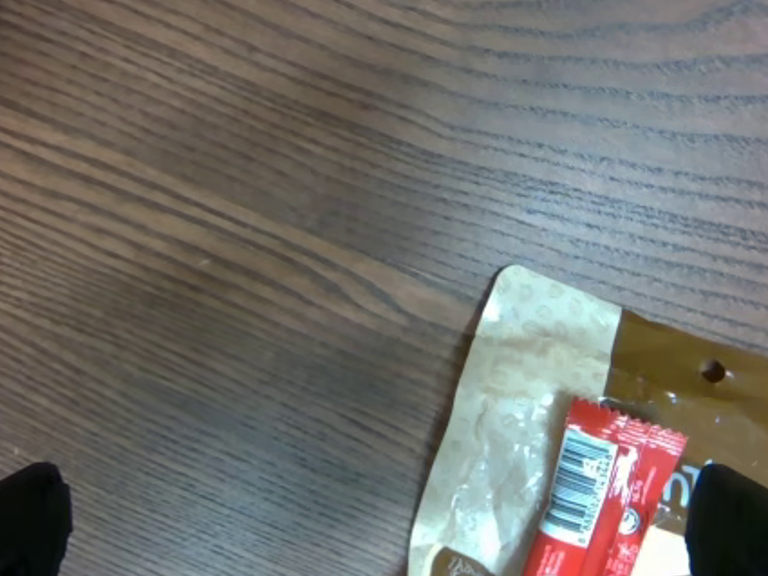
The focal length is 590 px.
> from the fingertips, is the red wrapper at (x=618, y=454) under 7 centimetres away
no
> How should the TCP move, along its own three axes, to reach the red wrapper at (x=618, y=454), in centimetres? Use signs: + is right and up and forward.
[7.3, -4.6, 6.2]
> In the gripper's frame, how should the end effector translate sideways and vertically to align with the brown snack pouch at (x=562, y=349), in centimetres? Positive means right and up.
[6.3, -3.0]
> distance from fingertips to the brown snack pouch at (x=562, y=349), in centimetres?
11.7
